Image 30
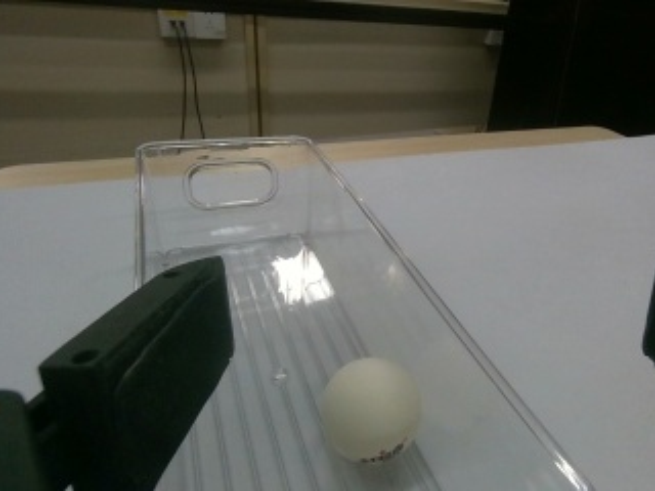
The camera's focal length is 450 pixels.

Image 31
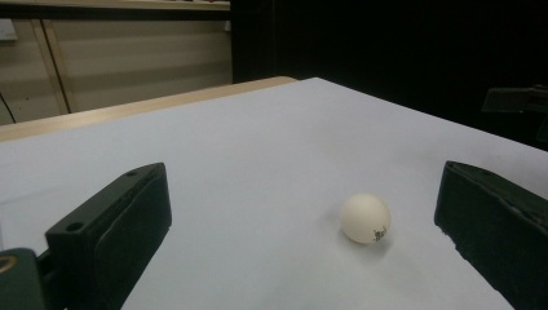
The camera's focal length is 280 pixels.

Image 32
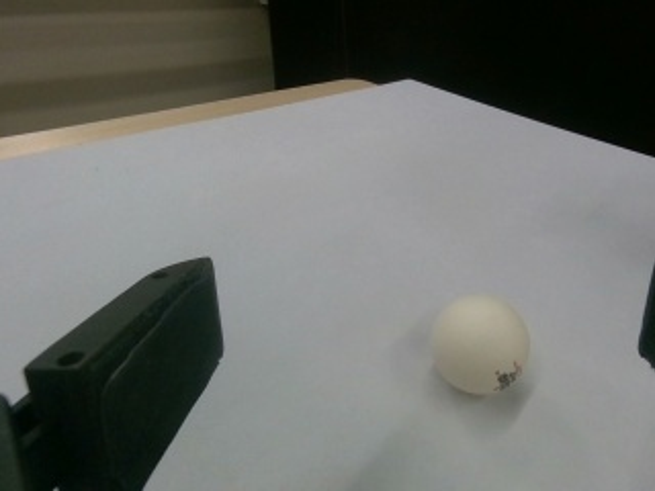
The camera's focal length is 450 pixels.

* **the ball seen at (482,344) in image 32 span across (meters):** 0.038
